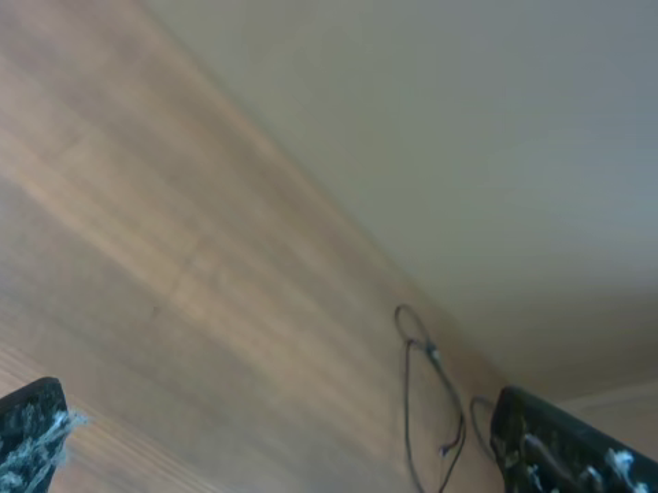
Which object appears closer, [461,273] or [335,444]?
[335,444]

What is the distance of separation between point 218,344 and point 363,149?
42.0 cm

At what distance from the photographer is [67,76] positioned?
0.45 m

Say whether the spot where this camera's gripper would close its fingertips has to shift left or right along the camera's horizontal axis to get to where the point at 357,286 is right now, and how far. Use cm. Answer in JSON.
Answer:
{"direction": "right", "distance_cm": 5.3}

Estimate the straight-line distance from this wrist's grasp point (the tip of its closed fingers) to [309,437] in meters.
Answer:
0.42

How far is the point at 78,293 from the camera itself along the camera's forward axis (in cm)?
35.0

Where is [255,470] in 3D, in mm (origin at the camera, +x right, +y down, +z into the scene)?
(-69, 209, 407)

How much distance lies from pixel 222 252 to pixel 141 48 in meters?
0.30

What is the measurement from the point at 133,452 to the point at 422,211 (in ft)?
1.99

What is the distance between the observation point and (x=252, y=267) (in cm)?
53.7

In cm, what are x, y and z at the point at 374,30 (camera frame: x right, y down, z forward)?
(6.1, -29.3, 61.0)

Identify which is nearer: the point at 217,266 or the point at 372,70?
the point at 217,266

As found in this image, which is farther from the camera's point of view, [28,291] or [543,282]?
[543,282]

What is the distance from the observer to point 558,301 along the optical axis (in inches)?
35.50

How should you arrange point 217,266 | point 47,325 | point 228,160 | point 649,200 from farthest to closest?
point 649,200, point 228,160, point 217,266, point 47,325

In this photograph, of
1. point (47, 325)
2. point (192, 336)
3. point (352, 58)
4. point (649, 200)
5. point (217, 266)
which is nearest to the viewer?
point (47, 325)

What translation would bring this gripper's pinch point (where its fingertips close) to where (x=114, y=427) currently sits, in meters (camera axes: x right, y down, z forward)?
(-0.154, 0.106, 0.230)

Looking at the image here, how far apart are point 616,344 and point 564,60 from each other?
62.6 cm

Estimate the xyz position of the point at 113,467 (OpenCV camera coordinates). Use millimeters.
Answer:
(-159, 164, 312)

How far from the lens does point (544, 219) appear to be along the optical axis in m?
0.78

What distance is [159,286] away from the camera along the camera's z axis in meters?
0.42

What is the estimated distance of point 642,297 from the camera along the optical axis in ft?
2.87

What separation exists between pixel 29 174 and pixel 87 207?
54mm

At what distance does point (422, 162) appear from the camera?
0.73 metres

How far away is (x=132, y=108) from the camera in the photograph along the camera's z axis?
0.50 m

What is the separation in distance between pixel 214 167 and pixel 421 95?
0.32 m

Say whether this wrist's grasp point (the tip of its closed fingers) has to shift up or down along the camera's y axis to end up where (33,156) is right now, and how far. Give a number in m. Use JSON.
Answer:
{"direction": "up", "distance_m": 0.114}
